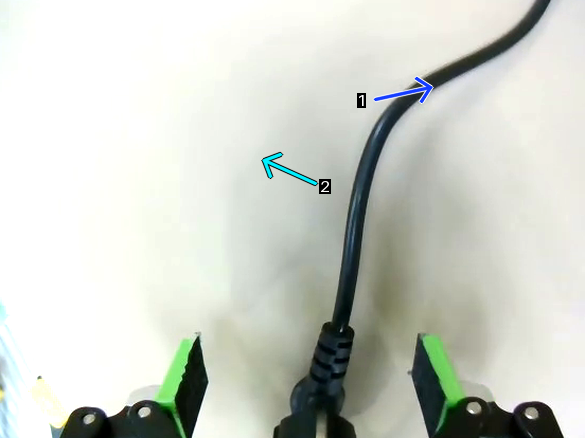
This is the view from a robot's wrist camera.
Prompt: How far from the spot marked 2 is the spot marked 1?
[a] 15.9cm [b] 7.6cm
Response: [b]

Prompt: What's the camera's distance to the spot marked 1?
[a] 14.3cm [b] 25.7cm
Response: [a]

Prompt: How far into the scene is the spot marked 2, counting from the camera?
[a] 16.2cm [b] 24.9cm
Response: [a]

